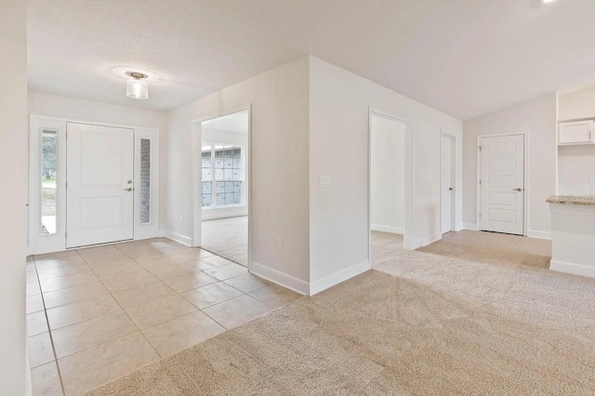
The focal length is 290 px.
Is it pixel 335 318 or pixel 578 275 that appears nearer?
pixel 335 318

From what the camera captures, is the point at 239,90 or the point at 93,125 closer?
the point at 239,90

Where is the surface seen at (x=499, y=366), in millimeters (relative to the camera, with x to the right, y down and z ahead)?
(1297, 1082, 1876)

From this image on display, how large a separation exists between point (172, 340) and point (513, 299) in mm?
3162

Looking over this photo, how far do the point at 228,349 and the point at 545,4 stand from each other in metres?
3.94

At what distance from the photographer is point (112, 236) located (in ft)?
17.3

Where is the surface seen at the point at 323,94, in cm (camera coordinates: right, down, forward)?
(27, -109, 307)

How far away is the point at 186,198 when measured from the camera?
5.18m

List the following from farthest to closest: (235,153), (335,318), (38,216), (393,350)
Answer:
(235,153) → (38,216) → (335,318) → (393,350)

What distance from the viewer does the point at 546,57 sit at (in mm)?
3805

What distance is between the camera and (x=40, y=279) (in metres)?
3.46

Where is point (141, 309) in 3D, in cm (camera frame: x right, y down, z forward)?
(-145, 103, 272)

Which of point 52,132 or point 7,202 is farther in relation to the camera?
point 52,132

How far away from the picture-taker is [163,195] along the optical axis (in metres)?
5.80

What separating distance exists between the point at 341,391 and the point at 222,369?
75 cm

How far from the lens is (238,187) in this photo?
30.2 feet

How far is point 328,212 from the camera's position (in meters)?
3.20

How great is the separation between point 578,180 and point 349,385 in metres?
6.73

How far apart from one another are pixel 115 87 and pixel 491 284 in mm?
5483

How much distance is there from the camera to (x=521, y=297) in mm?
2943

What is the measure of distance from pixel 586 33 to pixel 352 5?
9.87 ft

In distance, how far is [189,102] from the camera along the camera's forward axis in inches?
197

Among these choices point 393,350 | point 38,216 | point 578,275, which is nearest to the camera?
point 393,350
